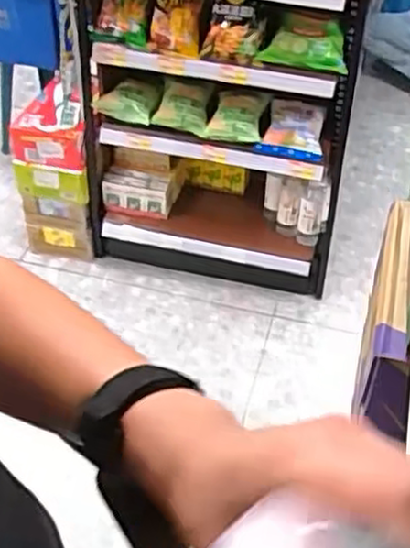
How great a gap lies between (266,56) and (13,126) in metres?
0.739

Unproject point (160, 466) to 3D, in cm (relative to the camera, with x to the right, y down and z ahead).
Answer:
(-2.0, 8.9, 35.1)

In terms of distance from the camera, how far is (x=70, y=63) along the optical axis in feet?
5.645

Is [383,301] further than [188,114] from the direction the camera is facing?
No

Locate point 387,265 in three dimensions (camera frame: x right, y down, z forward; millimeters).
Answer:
(183, -9, 711)

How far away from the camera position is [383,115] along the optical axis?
2.667 metres

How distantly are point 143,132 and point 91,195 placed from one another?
0.266m

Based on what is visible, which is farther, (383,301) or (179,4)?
(179,4)

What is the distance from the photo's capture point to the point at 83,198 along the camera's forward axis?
198.6 centimetres

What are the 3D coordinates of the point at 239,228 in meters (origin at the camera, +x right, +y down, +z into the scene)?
(0.099, -0.131, 2.040)

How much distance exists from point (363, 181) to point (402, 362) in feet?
6.401

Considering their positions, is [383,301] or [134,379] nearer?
[134,379]

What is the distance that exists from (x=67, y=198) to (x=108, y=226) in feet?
0.448

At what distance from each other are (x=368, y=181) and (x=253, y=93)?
0.871 meters

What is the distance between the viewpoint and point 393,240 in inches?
28.36

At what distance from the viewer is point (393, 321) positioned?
658 mm

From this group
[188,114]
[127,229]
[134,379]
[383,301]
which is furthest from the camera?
[127,229]

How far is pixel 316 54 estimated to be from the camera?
1612 millimetres

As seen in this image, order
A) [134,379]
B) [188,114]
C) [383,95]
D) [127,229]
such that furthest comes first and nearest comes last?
[383,95], [127,229], [188,114], [134,379]

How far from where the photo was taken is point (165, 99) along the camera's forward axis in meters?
1.798

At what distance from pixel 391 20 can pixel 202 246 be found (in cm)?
139.4

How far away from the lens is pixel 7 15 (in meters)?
1.966

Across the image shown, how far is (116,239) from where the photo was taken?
79.64 inches
